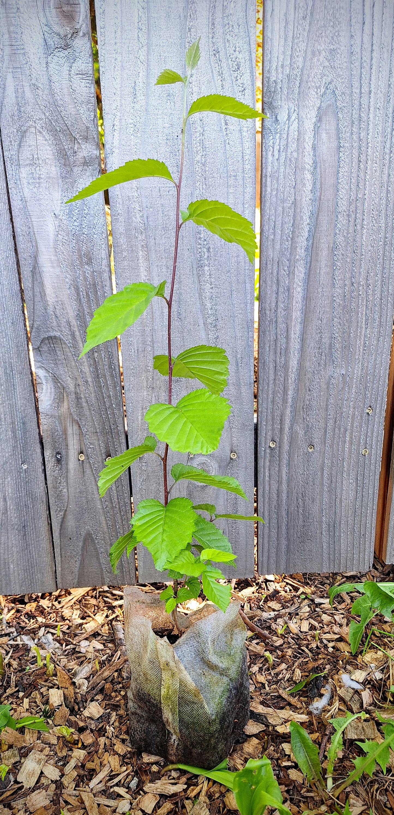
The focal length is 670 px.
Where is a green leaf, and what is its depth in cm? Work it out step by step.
Position in the image: (125, 175)
Opposite edges: (66, 201), (164, 164)
Size in the image = √((164 - 66)² + (201 - 164)²) = 105 px
Actual size ≈ 8.5 cm
Distance from the camera = focal length × actual size / size in the image = 670 × 8.5 / 105 = 54.2 cm
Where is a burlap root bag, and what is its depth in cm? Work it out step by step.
Position in the image: (185, 680)
Opposite edges: (157, 594), (201, 765)
Size in the image = √((201 - 157)² + (765 - 594)²) = 177 px
Actual size ≈ 17.8 cm
Distance from the camera = focal length × actual size / size in the image = 670 × 17.8 / 177 = 67.4 cm
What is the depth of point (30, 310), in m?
0.77
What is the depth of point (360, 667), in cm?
79.6
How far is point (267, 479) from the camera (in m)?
0.84
